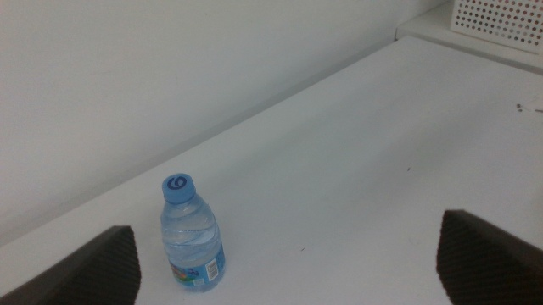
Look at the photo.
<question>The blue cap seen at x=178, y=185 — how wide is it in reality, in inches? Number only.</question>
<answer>1.2</answer>
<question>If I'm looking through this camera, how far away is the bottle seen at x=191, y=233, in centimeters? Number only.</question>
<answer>40.6</answer>
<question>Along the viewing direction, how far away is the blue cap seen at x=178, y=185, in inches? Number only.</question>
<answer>15.3</answer>
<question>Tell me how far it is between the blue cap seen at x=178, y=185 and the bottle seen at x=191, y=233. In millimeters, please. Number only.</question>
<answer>56</answer>
